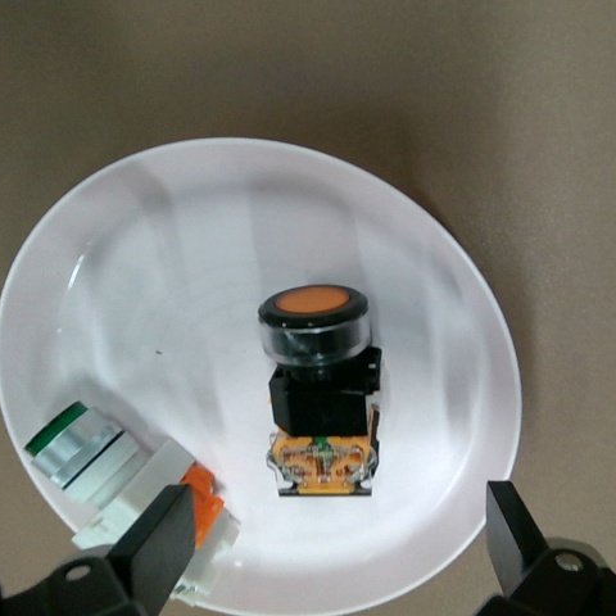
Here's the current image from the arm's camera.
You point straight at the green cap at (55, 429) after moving 101 millimetres to the left and 16 millimetres up.
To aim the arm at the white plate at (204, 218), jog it 45 millimetres to the left and 89 millimetres up.
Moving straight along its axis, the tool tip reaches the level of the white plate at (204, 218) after 13 millimetres.
